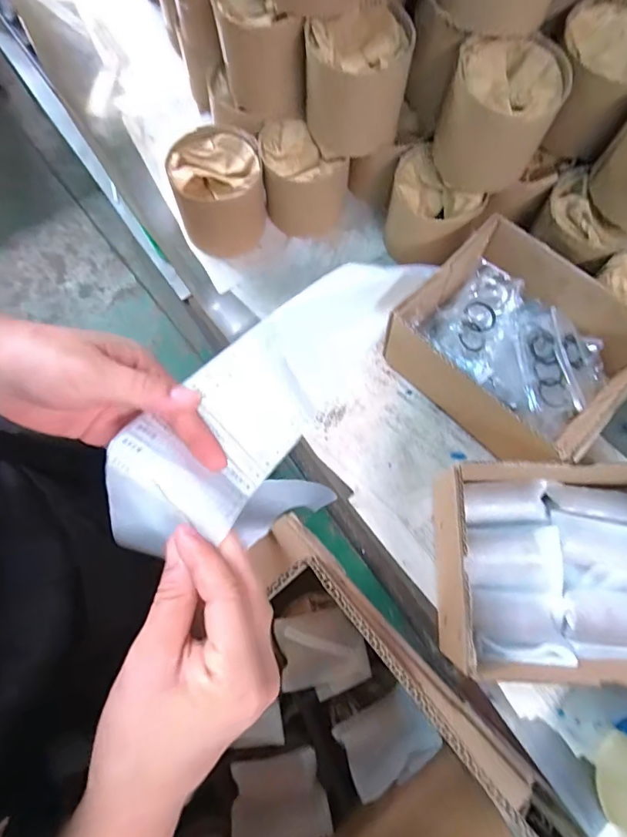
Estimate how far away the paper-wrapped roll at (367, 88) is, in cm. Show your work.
Edges: (366, 0), (366, 156)
True span: about 14.6 cm
Apparent span = 156 - 0 = 156 px
Focal length: about 460 px
Depth = focal length * true span / apparent span = 460 * 14.6 / 156 = 43.1 cm
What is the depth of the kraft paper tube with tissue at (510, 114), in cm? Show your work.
Edges: (491, 38), (491, 194)
True span: about 14.2 cm
Apparent span = 194 - 38 = 156 px
Depth = focal length * true span / apparent span = 460 * 14.2 / 156 = 41.9 cm
